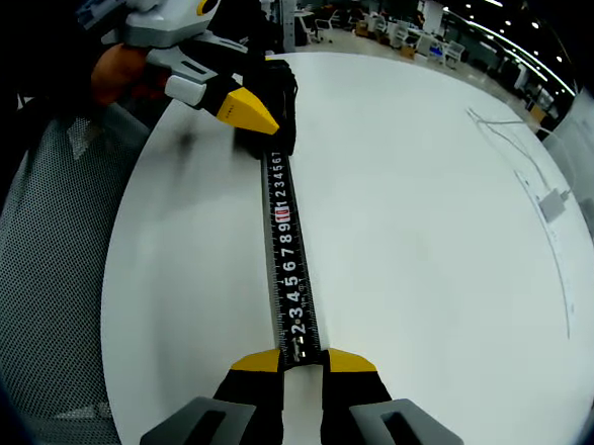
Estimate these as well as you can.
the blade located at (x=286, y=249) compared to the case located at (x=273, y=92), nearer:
blade
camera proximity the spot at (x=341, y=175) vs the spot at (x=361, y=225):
spot at (x=361, y=225)
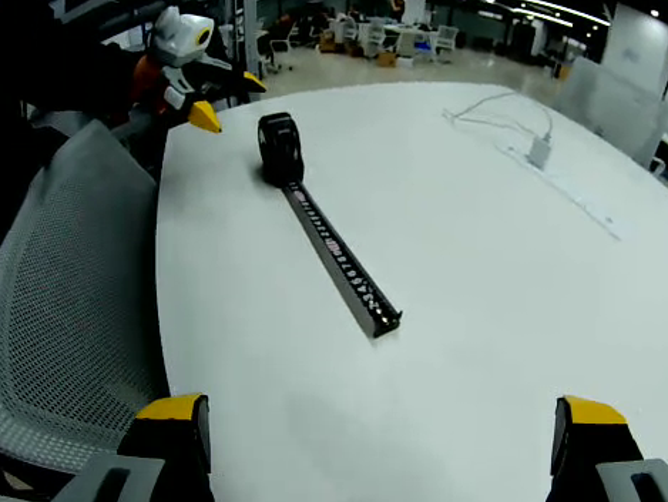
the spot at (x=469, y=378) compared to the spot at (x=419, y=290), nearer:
spot at (x=469, y=378)
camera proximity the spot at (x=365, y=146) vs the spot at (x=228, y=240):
spot at (x=228, y=240)
